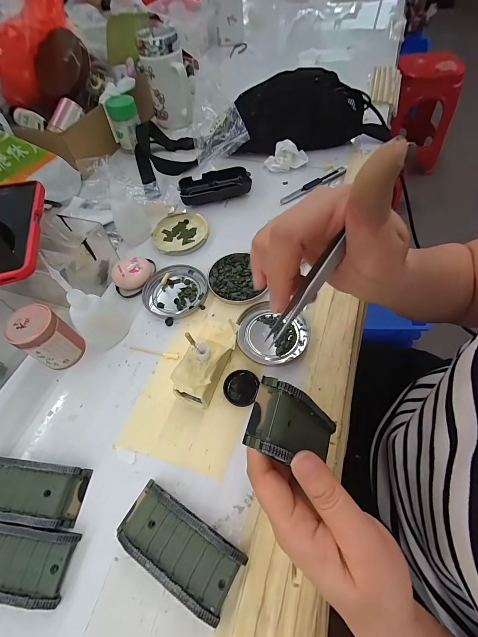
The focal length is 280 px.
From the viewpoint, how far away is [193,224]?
16.75 inches

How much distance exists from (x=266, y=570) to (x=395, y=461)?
0.167 metres

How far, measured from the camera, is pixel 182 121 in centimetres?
57.4

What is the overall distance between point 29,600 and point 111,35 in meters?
0.766

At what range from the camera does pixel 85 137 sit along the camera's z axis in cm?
49.0

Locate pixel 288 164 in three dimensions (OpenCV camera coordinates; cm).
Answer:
(8.3, -25.8, 47.5)

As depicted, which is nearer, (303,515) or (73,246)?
(303,515)

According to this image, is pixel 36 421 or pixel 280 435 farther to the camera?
pixel 36 421

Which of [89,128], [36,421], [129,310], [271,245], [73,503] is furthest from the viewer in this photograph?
[89,128]

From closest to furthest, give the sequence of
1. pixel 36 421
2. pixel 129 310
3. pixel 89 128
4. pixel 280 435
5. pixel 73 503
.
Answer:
1. pixel 280 435
2. pixel 73 503
3. pixel 36 421
4. pixel 129 310
5. pixel 89 128

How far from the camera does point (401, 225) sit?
0.153 m

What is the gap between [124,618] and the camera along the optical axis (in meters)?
0.205

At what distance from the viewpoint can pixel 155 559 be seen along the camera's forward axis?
0.211m

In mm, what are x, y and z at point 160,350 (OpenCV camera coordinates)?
(-89, 36, 321)

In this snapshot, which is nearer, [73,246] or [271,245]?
[271,245]

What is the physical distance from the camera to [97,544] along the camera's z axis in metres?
0.229

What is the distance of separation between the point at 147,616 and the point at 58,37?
0.760m

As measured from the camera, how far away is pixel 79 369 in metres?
0.310

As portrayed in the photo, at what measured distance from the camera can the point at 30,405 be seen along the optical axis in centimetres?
30.4

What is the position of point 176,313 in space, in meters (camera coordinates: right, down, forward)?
(-0.075, -0.006, 0.341)

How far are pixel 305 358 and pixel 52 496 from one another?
0.847ft

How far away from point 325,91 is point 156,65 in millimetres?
303
